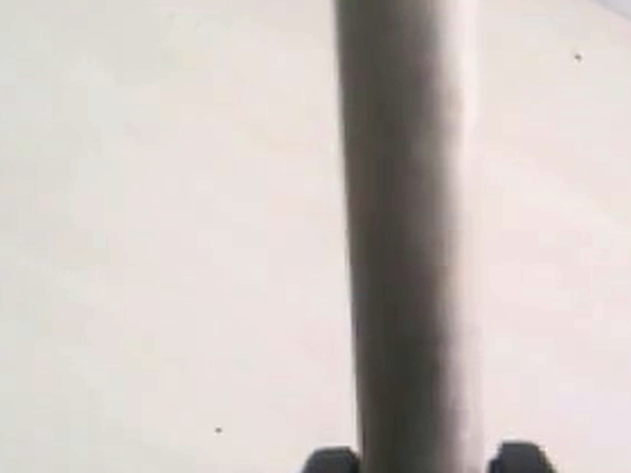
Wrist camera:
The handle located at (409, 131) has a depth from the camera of 81 mm.
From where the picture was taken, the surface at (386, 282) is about 86 mm away.
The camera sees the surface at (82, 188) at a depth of 271 mm.
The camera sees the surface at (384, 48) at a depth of 80 mm.
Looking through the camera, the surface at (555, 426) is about 288 mm away.
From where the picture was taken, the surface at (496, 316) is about 308 mm away.
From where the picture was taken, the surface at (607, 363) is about 315 mm away.
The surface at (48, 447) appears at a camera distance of 219 mm.
